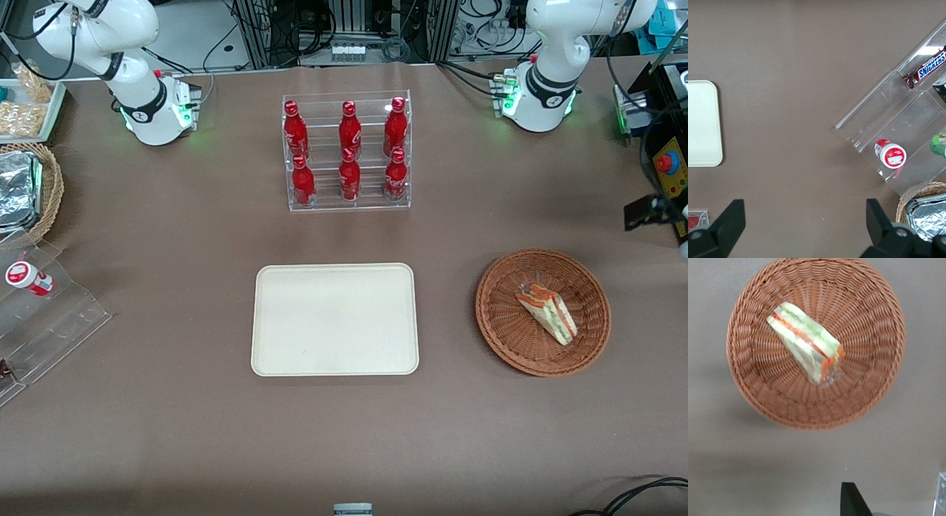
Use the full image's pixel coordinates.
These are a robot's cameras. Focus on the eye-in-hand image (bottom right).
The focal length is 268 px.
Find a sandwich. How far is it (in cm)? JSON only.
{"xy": [806, 343], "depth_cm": 38.4}
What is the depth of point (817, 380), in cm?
44.6
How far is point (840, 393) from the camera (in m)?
0.502
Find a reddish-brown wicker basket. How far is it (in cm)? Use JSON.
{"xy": [748, 376], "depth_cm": 47.0}
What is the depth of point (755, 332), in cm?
47.1
